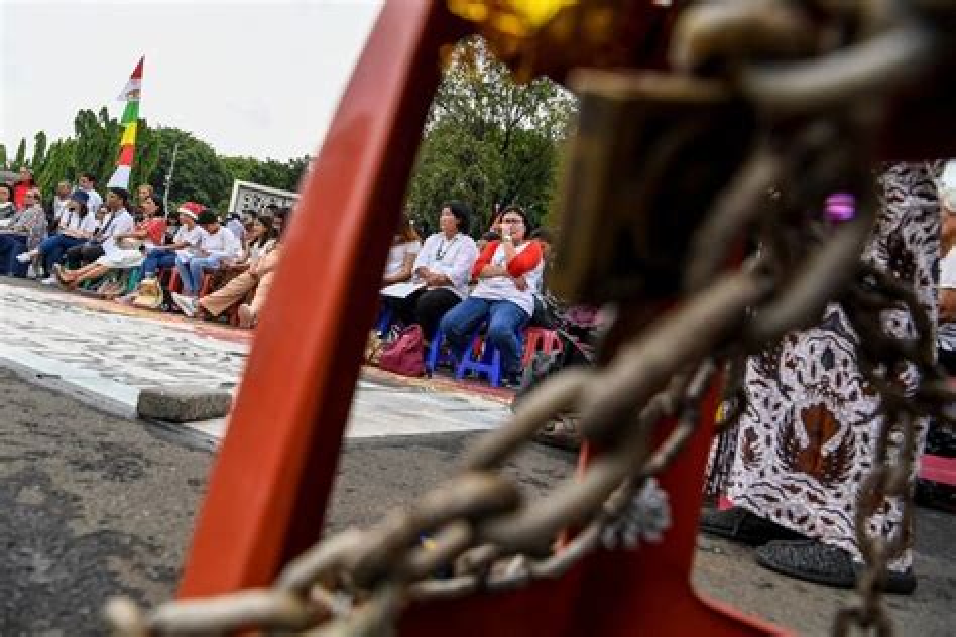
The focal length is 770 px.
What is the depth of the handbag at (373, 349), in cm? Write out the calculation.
Endpoints: (376, 330), (367, 364)
Real size ≈ 24.3 cm
Apparent size = √((376 - 367)² + (364 - 330)²) = 35 px
Distance = focal length · real size / apparent size = 770 · 24.3 / 35 = 534.6 cm
